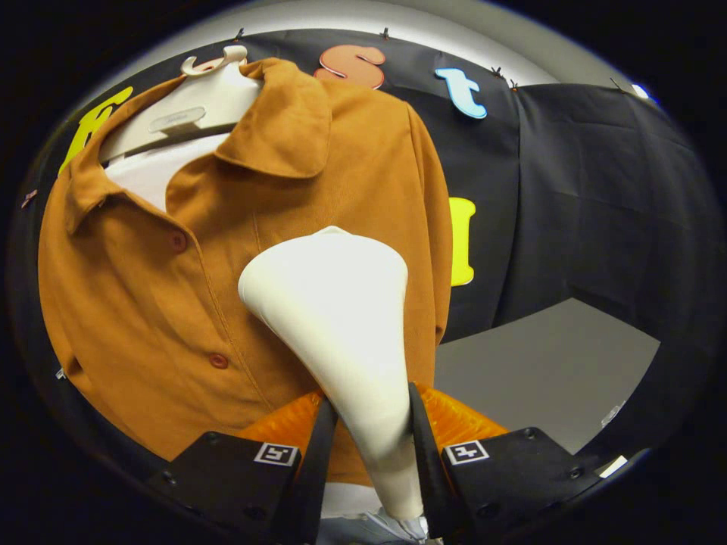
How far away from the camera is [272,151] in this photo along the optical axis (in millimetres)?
124

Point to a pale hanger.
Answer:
(201, 106)

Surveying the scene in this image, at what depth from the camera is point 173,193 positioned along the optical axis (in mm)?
111

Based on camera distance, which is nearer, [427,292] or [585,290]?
[427,292]

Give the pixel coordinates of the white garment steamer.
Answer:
[337,318]

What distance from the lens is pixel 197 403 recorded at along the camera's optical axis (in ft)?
0.48

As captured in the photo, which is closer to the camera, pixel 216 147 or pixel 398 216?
pixel 216 147

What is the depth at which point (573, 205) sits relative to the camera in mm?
650

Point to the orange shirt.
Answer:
(140, 303)

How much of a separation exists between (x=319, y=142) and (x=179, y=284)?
0.14 metres

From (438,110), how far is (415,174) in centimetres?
66.2

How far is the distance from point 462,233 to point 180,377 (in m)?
0.81

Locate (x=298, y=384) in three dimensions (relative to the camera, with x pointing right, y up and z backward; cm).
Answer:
(-5.3, -10.1, -17.5)

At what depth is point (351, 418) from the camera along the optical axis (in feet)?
0.33

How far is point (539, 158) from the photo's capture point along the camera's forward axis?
2.294 ft

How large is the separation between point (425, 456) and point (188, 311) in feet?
0.54

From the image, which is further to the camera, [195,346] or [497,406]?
[497,406]

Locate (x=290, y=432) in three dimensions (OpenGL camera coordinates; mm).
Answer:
(-32, -76, -80)

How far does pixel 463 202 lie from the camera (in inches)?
28.28

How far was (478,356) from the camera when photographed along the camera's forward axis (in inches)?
12.85
